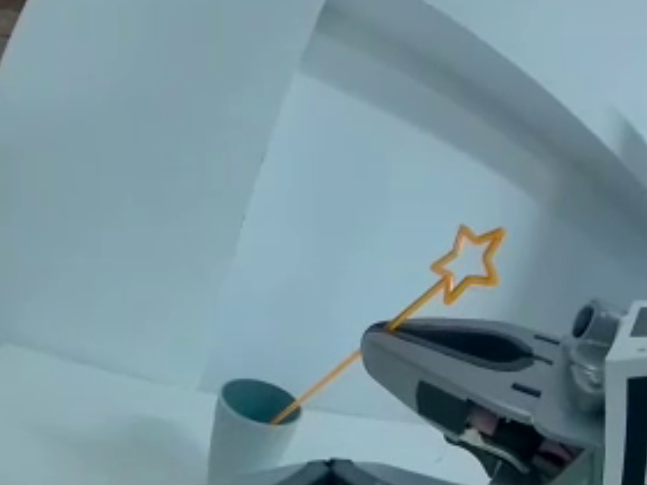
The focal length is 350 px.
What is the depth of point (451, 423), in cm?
15.2
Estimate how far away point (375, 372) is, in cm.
18.2
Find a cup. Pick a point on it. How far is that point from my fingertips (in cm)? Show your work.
Where the fingertips would meet: pixel (344, 456), depth ≈ 11.0 cm
Cup: pixel (248, 442), depth ≈ 27.8 cm
Forward = object depth − fingertip depth = 27.8 − 11.0 = 16.8 cm
Right of the fingertips ≈ -6.9 cm
Down from the fingertips ≈ 7.0 cm
Total distance = √(forward² + right² + down²) = √(16.8² + (-6.9)² + 7.0²) = 19.5 cm
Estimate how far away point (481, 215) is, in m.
0.742
